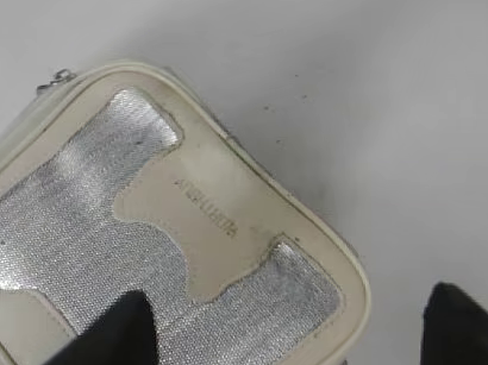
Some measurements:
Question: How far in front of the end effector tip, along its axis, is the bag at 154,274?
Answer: I'd say 0.120 metres.

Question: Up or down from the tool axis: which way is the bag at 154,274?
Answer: You'd move down.

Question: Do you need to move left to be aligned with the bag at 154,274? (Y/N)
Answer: Y

